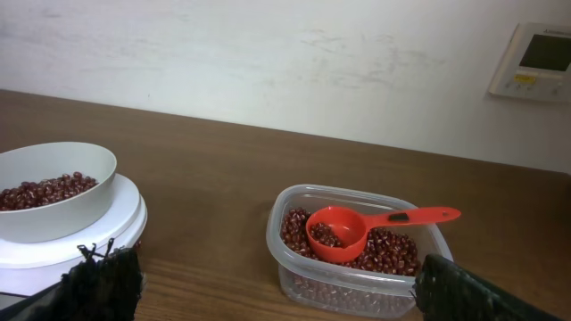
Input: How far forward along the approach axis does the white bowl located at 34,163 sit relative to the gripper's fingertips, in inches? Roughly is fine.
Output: 8
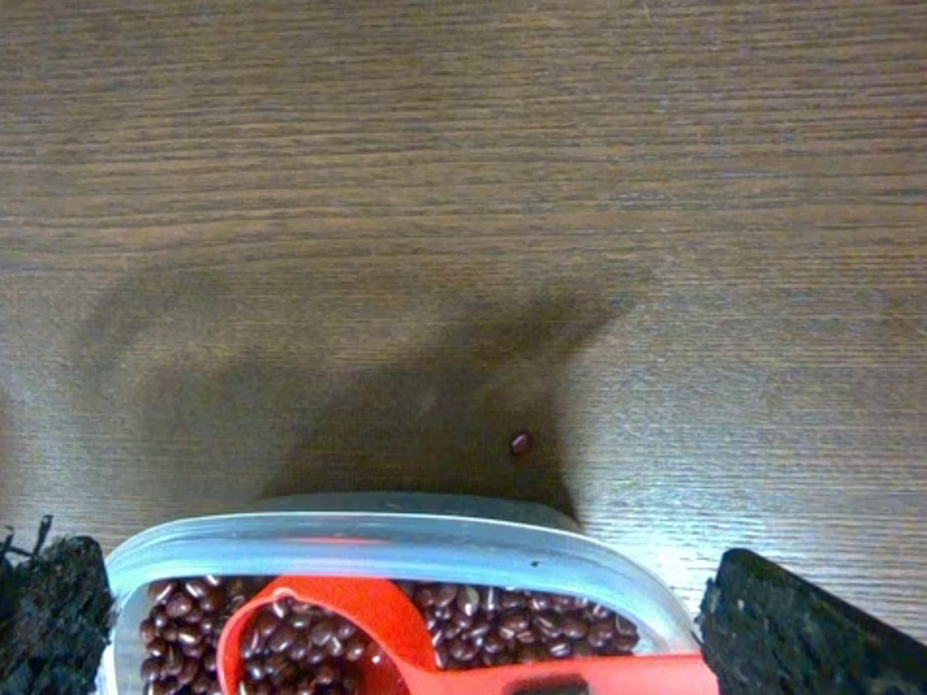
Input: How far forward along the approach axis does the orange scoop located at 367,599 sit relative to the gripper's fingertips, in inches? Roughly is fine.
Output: 2
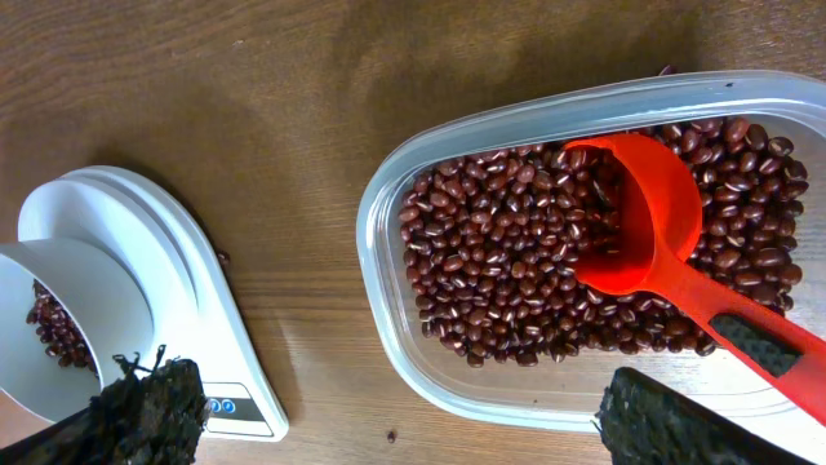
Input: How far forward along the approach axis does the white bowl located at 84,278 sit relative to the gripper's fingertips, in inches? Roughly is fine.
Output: 5
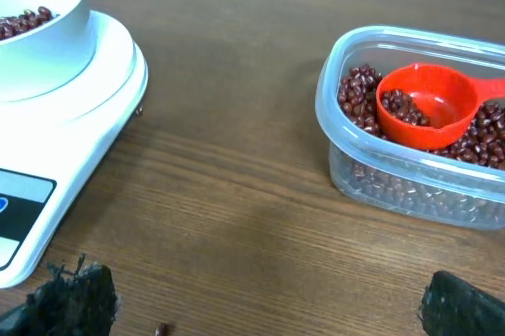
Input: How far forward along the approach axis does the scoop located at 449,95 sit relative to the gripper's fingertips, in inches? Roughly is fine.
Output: 6
